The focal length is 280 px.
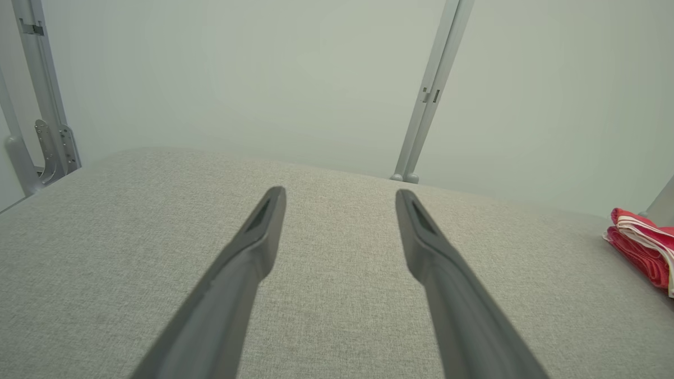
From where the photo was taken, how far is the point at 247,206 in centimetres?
33.7

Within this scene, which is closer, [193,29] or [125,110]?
[193,29]

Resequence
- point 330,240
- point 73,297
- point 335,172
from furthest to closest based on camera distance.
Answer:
point 335,172
point 330,240
point 73,297

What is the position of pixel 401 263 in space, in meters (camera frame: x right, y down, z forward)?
(0.070, 0.080, 0.299)

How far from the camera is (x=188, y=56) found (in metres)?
0.641

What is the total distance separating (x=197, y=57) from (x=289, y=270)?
624mm

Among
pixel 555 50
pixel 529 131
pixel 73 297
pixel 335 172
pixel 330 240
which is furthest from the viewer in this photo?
pixel 529 131

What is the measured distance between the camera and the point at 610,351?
9.85 inches

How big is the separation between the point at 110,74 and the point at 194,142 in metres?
0.254

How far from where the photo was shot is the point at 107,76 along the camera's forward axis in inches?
25.65

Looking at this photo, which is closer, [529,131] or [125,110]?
[125,110]

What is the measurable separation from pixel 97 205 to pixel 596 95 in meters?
1.123

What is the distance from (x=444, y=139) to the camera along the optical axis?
0.783m

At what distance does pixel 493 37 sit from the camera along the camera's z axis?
0.652 m

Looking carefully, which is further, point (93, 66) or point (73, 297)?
point (93, 66)

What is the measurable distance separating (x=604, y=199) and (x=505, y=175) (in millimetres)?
409

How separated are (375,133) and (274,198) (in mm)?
695

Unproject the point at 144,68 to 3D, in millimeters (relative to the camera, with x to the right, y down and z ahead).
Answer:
(-479, -302, 647)

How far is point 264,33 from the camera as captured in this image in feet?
2.049

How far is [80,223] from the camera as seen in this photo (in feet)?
0.888

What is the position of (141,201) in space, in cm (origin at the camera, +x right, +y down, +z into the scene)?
(-23.2, 1.4, 31.5)

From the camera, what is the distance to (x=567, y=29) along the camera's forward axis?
646 millimetres

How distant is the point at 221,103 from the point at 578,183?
1123mm
